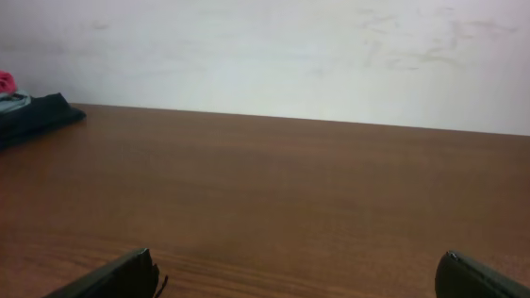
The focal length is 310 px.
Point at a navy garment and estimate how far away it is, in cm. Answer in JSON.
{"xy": [47, 114], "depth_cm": 58.5}
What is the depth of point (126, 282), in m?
0.080
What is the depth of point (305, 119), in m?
0.632
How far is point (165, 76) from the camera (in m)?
0.649
